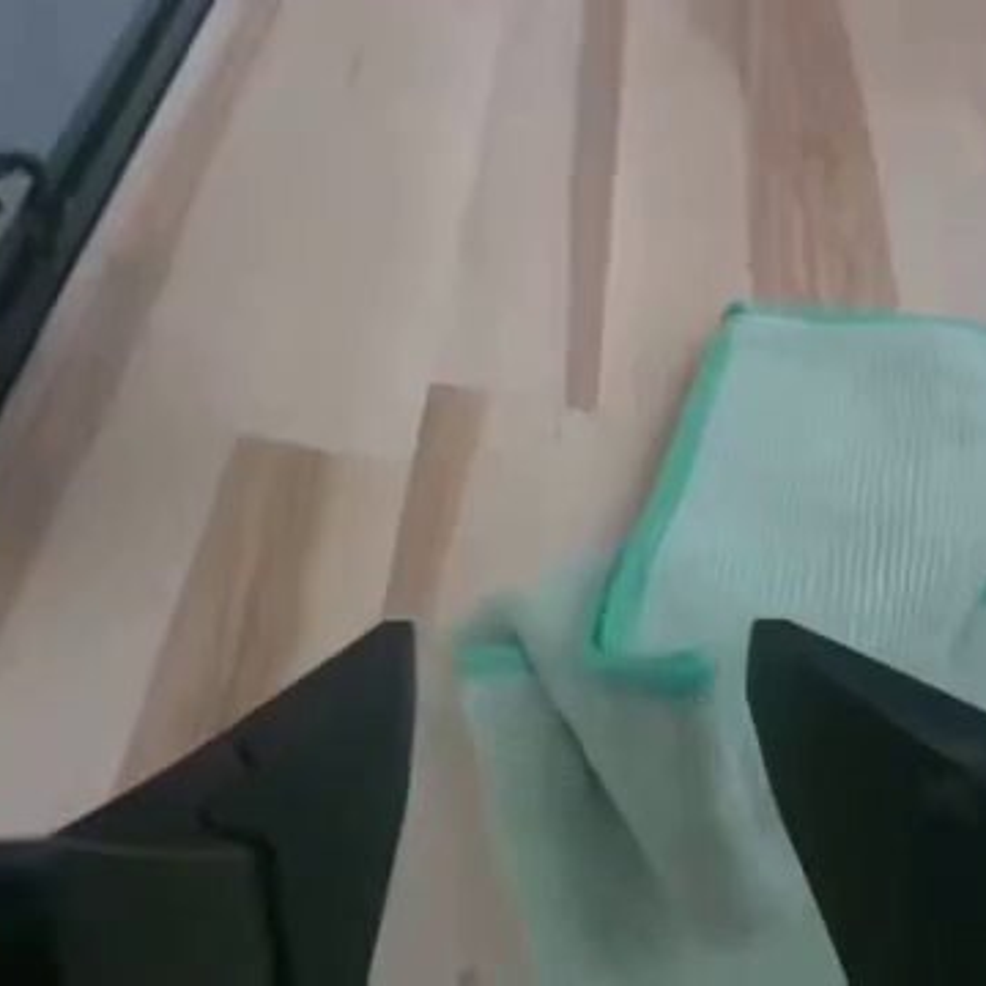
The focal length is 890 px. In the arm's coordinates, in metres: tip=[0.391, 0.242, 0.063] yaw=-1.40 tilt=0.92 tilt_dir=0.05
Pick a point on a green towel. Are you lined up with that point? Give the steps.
Green towel: pixel (875, 505)
Going straight down, the gripper lands at: (489, 799)
Gap right in the image ≈ 0.080 m
Gap up in the image ≈ 0.058 m
Image right, in the arm's axes = (cos(yaw), sin(yaw)) = (cos(-1.40), sin(-1.40)) = (0.170, -0.985)
Image up, in the arm's axes = (-sin(yaw), cos(yaw)) = (0.985, 0.170)
Move = gap right × image right + gap up × image up = 0.080 × (0.170, -0.985) + 0.058 × (0.985, 0.170) = (0.071, -0.069) m
Target = tip + move = (0.391, 0.242) + (0.071, -0.069) = (0.462, 0.173) m
Length of the move = √(0.071² + (-0.069)²) = 0.099 m
Lined up (within 0.02 m)? 0.099 ≥ 0.02, so no
